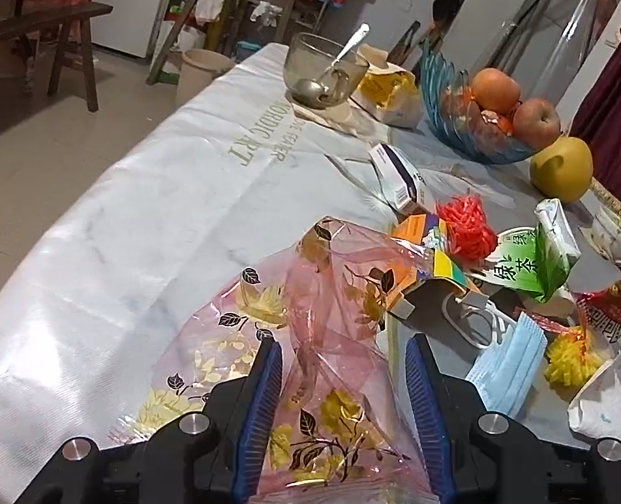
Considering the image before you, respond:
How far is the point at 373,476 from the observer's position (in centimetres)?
10.2

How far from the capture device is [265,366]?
0.10 meters

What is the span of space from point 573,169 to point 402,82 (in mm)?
357

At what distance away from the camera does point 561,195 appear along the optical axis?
0.63 metres

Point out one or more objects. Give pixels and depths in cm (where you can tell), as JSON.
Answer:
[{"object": "yellow pomelo", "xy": [560, 168], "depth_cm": 60.4}, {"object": "pink flowered plastic bag", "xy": [306, 351]}, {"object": "blue fruit bowl", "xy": [475, 122], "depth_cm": 56.0}, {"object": "spoon", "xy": [352, 43], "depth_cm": 50.0}, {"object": "napkin", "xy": [603, 403], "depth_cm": 24.9}]

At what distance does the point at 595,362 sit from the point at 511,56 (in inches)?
93.77

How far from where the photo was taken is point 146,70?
2.10 meters

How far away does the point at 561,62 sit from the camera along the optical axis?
1.29 metres

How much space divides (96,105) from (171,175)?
1699 mm

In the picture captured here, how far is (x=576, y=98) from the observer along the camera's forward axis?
110.9 centimetres

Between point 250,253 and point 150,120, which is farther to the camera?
point 150,120

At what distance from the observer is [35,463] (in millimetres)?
114

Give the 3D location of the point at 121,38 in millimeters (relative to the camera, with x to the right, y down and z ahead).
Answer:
(-1212, -1314, 2046)

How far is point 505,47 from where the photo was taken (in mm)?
1956

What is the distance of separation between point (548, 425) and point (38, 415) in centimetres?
29.9

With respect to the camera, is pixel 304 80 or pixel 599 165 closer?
pixel 304 80

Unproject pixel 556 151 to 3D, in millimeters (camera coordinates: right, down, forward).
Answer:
(441, -183, 612)
